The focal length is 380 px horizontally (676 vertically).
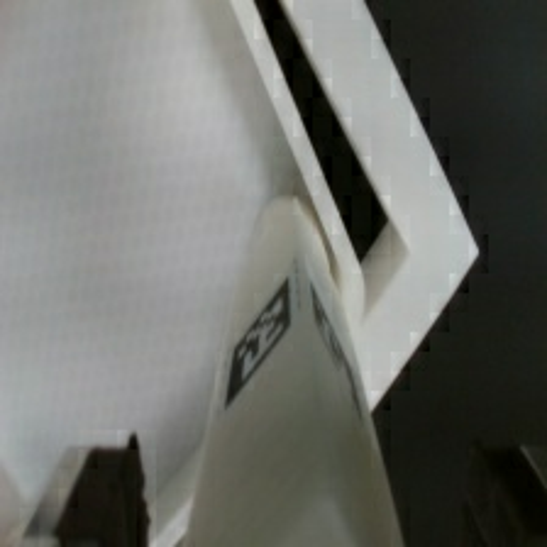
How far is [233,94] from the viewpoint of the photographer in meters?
0.17

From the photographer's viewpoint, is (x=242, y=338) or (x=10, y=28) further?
(x=10, y=28)

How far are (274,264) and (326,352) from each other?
0.143ft

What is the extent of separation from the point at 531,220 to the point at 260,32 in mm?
136

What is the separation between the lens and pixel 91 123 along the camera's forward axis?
0.554 ft

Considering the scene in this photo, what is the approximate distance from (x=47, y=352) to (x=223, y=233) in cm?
9.2

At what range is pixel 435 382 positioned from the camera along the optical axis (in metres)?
0.19

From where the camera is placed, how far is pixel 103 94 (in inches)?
6.57

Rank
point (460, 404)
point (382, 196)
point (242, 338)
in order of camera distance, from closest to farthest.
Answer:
point (242, 338)
point (382, 196)
point (460, 404)

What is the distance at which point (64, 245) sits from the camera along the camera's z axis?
0.584 feet

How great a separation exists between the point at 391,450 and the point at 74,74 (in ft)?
0.59

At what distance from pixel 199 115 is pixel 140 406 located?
8.7cm

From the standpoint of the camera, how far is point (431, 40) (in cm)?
16.7

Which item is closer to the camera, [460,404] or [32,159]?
[32,159]

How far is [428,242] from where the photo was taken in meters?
0.15

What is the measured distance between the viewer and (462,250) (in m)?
0.15

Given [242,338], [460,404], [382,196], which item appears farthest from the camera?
[460,404]

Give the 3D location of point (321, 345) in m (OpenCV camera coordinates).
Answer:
(0.010, 0.009, 0.084)

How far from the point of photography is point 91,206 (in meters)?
0.17

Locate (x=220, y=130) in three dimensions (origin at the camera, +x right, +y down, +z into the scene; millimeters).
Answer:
(-25, -34, 170)

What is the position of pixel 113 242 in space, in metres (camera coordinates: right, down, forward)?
(-0.076, -0.007, 0.178)

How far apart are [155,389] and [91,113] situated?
7.8cm

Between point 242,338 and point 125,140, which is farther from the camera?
point 125,140
